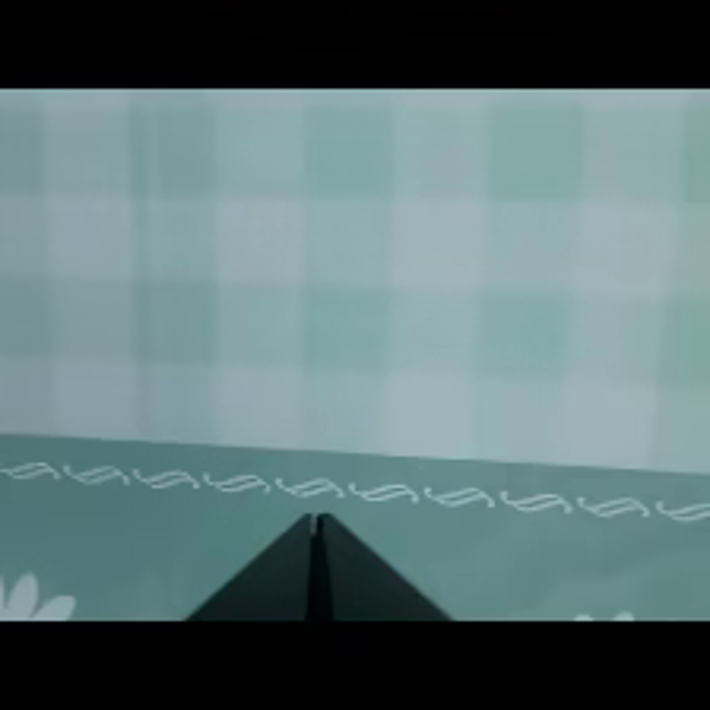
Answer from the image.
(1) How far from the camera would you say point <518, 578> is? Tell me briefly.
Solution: 36.4 centimetres from the camera.
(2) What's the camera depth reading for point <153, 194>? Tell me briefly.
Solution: Roughly 34.5 centimetres.
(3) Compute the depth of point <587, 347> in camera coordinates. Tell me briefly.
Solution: It's 33.8 centimetres away.
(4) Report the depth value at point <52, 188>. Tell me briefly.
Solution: Around 34.9 centimetres.
